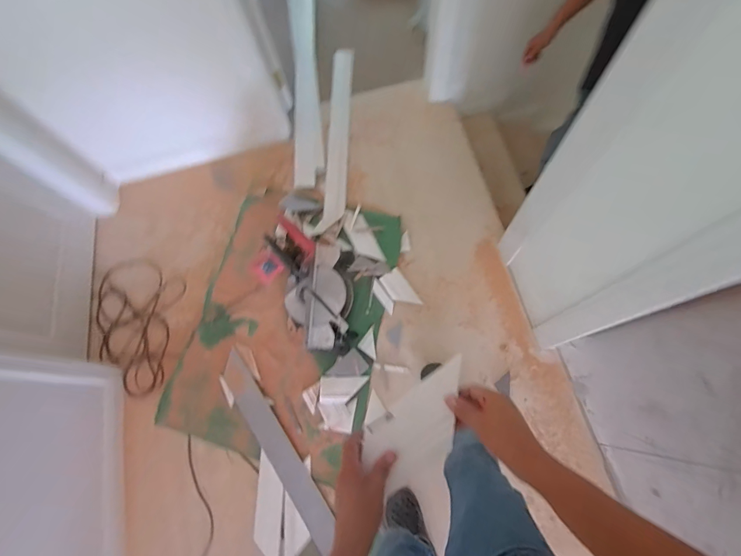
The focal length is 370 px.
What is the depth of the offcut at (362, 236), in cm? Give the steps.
Edge pixels: (348, 211), (372, 259)
Physical size ≈ 24.3 cm
Size in pixels = √((372 - 348)² + (259 - 211)²) = 54 px
Depth = focal length · physical size / size in pixels = 370 · 24.3 / 54 = 166.5 cm
